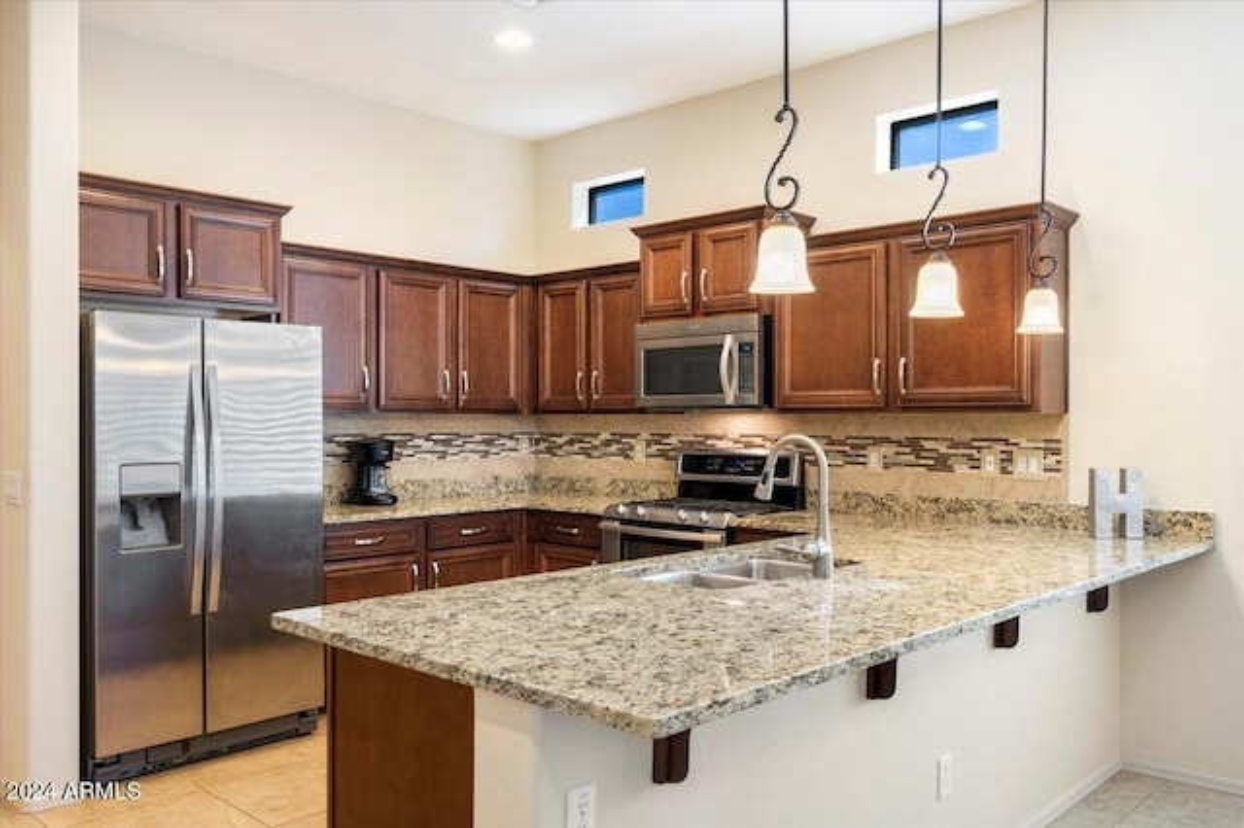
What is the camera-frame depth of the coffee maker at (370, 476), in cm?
516.4
